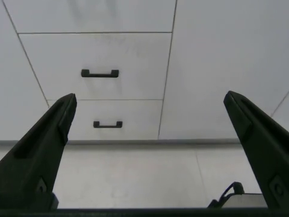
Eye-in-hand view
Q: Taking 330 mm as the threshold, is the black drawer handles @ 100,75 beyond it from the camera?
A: yes
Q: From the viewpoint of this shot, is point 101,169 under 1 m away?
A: yes
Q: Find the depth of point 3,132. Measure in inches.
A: Maybe 28.1 in.
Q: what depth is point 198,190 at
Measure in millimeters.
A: Looks like 754 mm.
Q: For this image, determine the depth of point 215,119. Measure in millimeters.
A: Estimated at 709 mm.
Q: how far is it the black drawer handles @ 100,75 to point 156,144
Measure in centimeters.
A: roughly 45.4 cm
